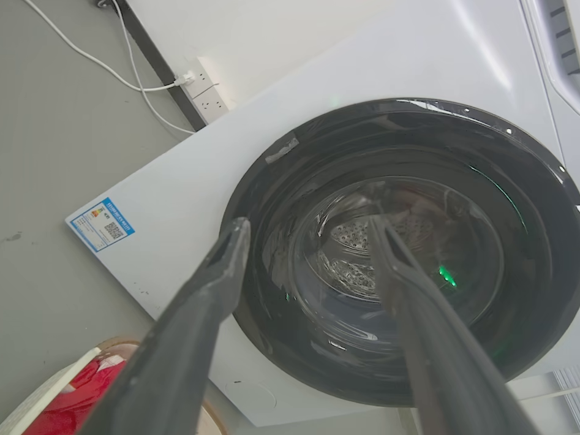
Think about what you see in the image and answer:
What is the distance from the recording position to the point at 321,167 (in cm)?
37.0

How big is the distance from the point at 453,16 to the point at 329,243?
34.3cm

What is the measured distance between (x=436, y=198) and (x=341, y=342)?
11.54 inches

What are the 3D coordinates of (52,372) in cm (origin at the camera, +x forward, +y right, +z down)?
(46.6, -35.2, 23.0)

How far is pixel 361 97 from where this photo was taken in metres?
0.344

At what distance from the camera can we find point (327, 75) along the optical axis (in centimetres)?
34.6

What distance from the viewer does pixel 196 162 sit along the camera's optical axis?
445 mm

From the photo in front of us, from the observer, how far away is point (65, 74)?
689 millimetres

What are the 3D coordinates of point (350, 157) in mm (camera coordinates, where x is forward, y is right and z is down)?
(358, 74, -74)

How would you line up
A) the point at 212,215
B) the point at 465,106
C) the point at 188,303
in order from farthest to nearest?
the point at 212,215, the point at 465,106, the point at 188,303

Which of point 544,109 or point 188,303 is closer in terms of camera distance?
point 188,303

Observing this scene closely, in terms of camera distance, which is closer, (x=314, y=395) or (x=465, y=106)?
(x=465, y=106)

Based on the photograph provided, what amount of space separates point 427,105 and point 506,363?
0.389 m

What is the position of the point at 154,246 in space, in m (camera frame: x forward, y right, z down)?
(0.543, -0.234, 0.050)

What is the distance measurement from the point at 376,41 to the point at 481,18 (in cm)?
11.4

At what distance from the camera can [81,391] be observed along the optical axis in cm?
39.7

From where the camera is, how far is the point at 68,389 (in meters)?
0.393

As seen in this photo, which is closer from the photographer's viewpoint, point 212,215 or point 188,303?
point 188,303

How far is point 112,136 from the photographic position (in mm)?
733

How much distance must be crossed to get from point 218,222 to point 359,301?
0.914ft

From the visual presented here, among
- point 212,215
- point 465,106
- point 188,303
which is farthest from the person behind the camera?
point 212,215

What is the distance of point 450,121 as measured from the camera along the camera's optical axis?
31.1cm

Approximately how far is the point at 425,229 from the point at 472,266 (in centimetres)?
8.7
